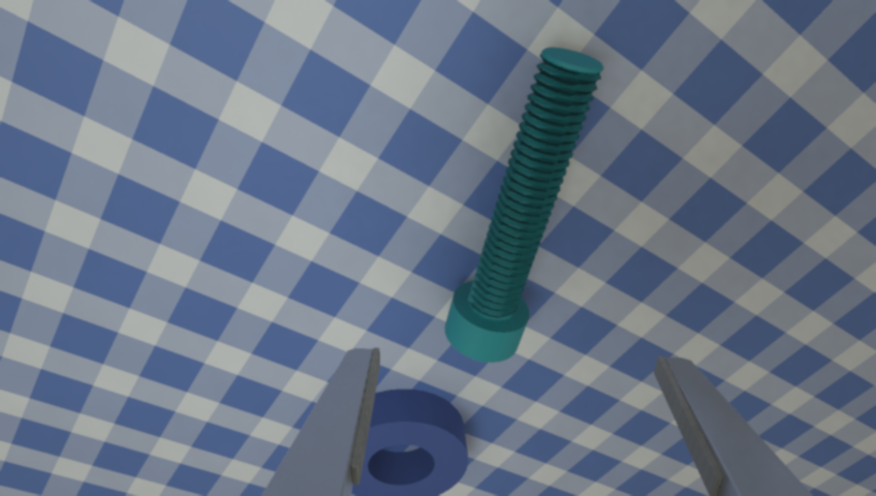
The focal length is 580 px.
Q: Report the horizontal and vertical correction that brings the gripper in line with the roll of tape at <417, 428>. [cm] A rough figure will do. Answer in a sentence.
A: Move the gripper 3 cm to the left and 11 cm down.
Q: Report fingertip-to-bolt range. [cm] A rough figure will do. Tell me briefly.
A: approx 7 cm
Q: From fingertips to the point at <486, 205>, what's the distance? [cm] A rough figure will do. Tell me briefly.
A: Roughly 10 cm.
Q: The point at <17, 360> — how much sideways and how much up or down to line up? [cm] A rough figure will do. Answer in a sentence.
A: The offset is 20 cm to the left and 8 cm down.
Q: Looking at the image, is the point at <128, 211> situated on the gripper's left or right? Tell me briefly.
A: Going by the photo, left.
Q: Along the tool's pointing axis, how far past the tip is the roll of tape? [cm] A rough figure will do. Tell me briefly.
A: 9 cm ahead.
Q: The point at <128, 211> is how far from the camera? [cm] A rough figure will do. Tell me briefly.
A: Roughly 21 cm from the viewpoint.
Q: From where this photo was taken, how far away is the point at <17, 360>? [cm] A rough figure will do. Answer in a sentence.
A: It's roughly 25 cm from the lens.
